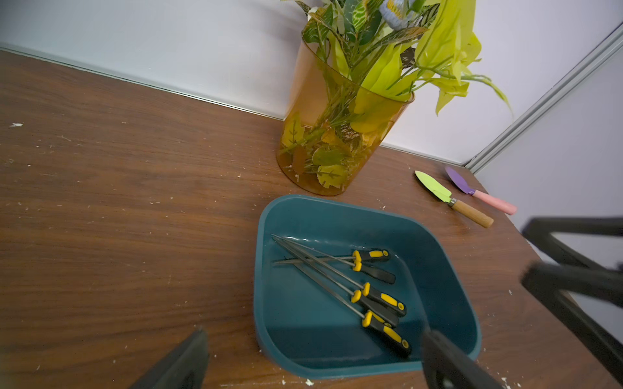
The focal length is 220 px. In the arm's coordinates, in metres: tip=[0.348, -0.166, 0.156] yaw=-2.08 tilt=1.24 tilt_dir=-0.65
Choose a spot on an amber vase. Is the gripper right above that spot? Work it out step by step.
Amber vase: at (340, 119)
Spot straight below the gripper: (252, 381)
Gap right in the image ≈ 0.046 m
Gap up in the image ≈ 0.248 m
Image right, in the arm's axes = (cos(yaw), sin(yaw)) = (cos(-2.08), sin(-2.08)) = (-0.487, -0.873)
Image up, in the arm's axes = (-sin(yaw), cos(yaw)) = (0.873, -0.487)
Move = gap right · image right + gap up · image up = 0.046 · (-0.487, -0.873) + 0.248 · (0.873, -0.487) = (0.194, -0.161) m
Target = tip + move = (0.348, -0.166) + (0.194, -0.161) = (0.542, -0.327) m
Length of the move = √(0.194² + (-0.161)²) = 0.252 m
Lined up (within 0.02 m)? 0.252 ≥ 0.02, so no
